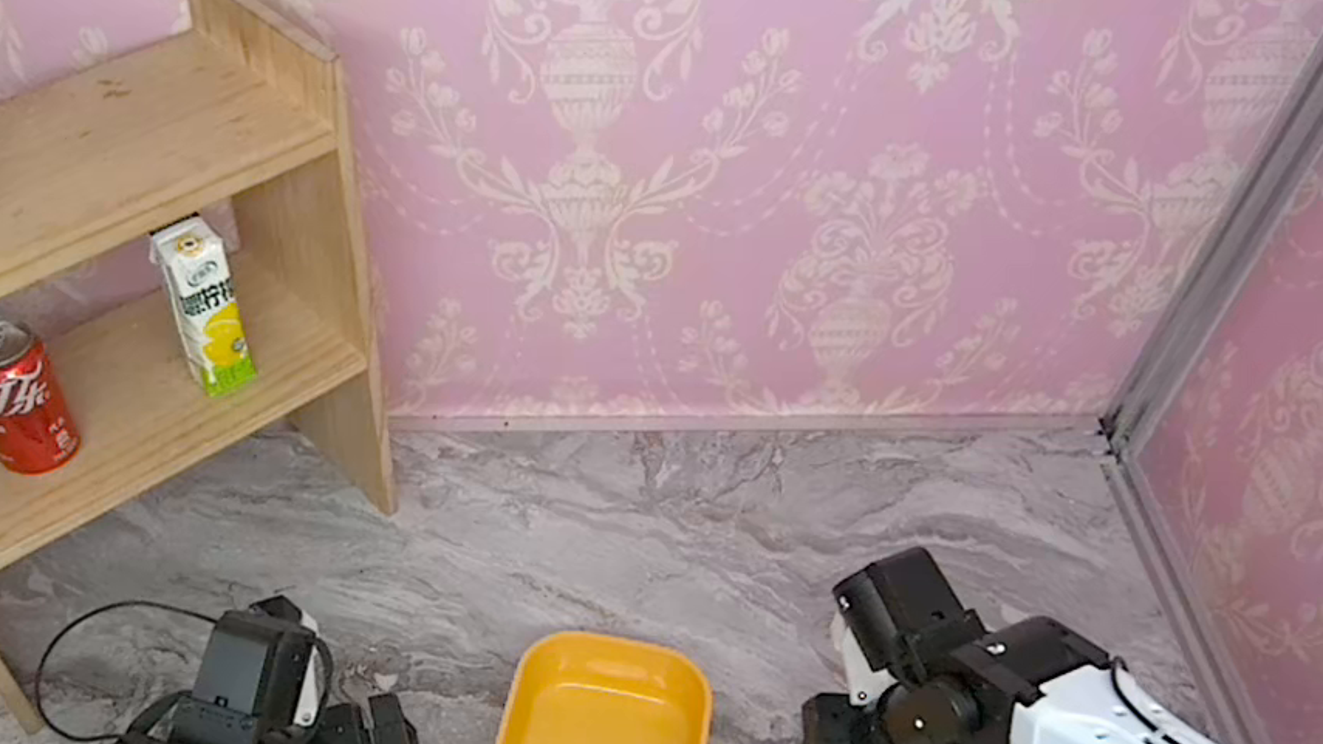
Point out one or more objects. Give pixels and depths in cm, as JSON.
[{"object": "green white juice carton", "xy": [192, 259], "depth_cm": 86.5}, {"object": "wooden two-tier shelf", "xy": [8, 313], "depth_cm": 115.6}, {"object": "red cola can", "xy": [6, 367], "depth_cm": 82.1}]
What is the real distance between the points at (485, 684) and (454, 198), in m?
0.444
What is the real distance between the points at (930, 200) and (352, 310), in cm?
53.8
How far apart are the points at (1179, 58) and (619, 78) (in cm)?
46.0
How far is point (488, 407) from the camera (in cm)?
125.3
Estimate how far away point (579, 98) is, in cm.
97.7
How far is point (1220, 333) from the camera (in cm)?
112.4
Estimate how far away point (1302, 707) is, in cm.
100.6
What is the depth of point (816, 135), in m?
0.999
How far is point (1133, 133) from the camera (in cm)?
99.9
